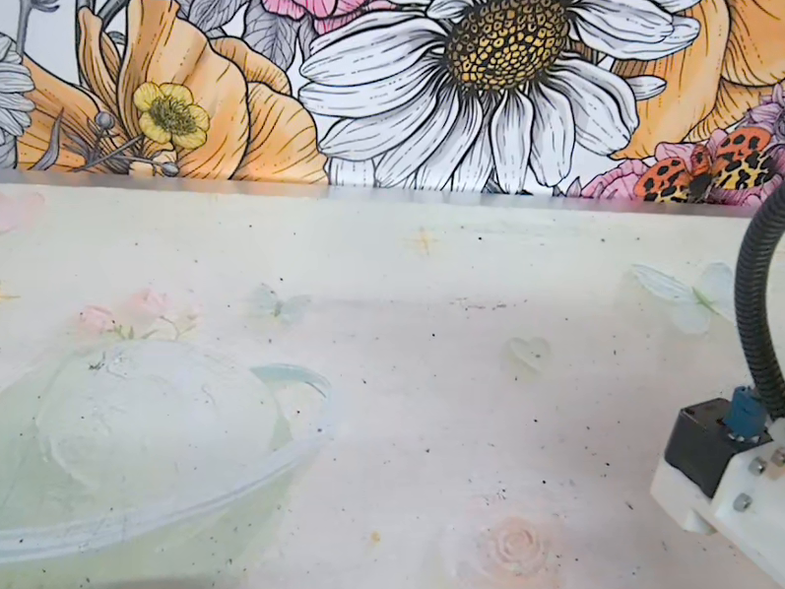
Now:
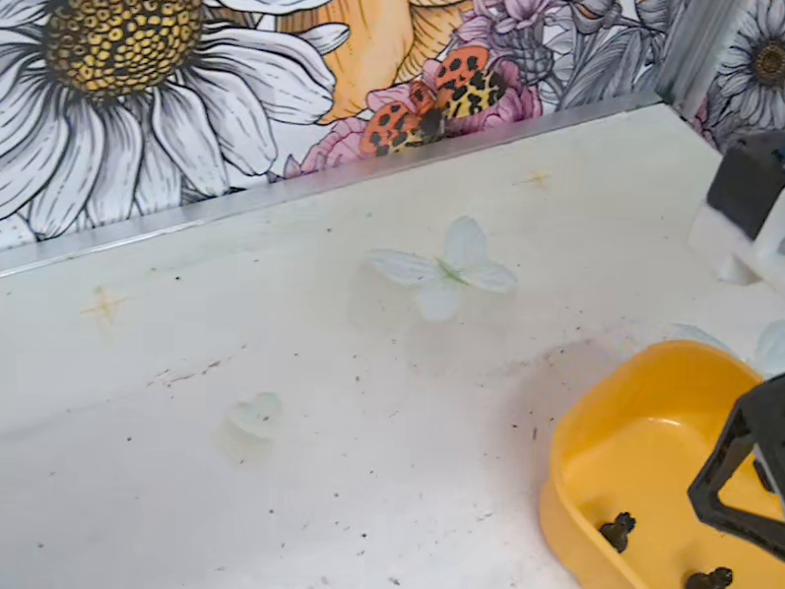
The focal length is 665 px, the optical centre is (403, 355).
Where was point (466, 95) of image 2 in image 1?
[738, 169]
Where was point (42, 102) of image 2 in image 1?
[428, 80]
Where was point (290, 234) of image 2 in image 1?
[570, 234]
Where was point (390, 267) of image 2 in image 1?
[651, 281]
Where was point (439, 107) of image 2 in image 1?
[711, 174]
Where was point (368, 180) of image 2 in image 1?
[639, 214]
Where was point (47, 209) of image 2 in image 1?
[392, 163]
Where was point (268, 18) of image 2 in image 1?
[609, 59]
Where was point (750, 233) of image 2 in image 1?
moved
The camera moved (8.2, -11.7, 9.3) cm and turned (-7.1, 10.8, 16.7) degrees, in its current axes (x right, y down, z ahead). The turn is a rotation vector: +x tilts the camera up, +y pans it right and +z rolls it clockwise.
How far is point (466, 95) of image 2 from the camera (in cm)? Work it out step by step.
In image 1: (738, 169)
Lens distortion: small, but non-square pixels can throw off triangulation
Depth ≈ 62.3 cm
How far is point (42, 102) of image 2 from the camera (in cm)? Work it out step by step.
In image 1: (428, 80)
Lens distortion: small, but non-square pixels can throw off triangulation
Depth ≈ 44.1 cm
